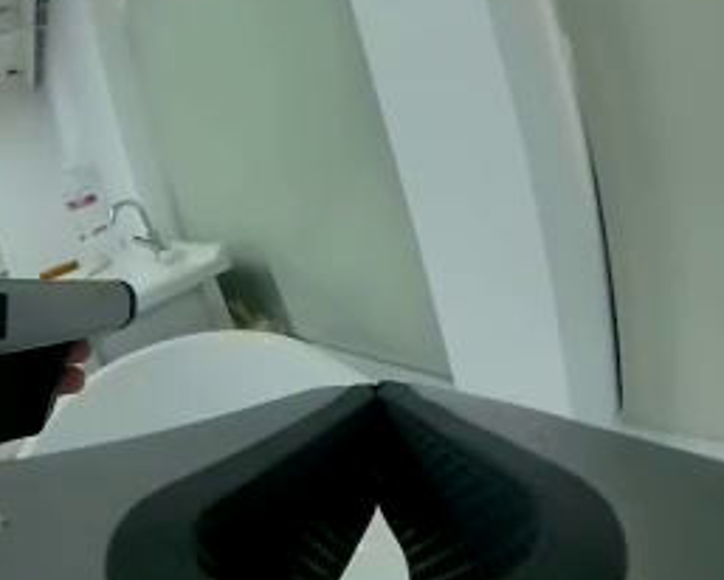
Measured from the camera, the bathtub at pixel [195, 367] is 4 ft away.
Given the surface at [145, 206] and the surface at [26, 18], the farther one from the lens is the surface at [26, 18].
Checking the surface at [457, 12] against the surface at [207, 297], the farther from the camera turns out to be the surface at [207, 297].
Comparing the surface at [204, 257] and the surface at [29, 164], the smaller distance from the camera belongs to the surface at [204, 257].
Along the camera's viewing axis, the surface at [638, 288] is 2 ft out.
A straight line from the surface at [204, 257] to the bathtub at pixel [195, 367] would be 1 ft long.
